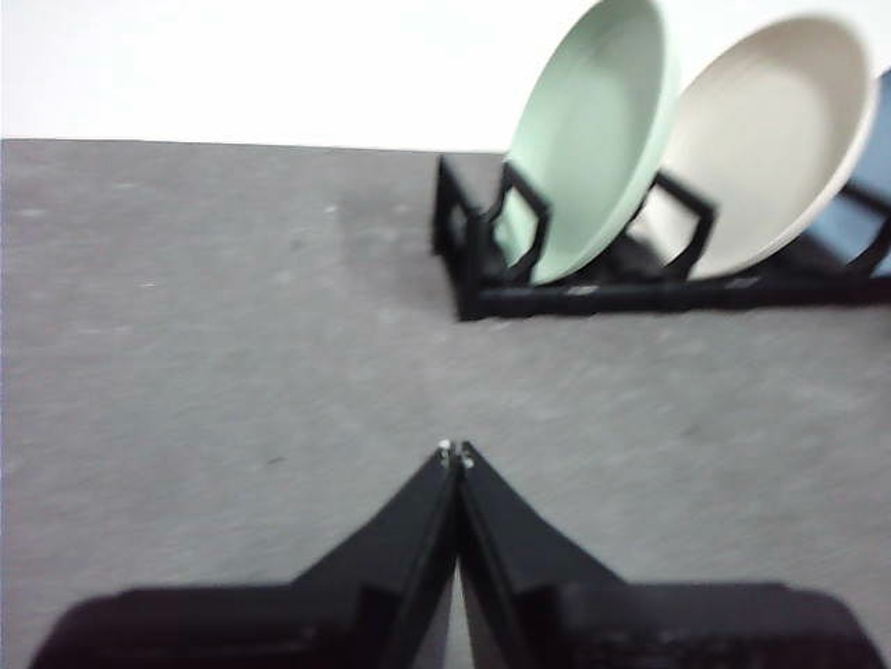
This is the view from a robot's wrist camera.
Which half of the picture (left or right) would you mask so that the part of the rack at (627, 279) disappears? right
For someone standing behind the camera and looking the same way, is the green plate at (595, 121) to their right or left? right
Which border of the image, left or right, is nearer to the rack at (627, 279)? right
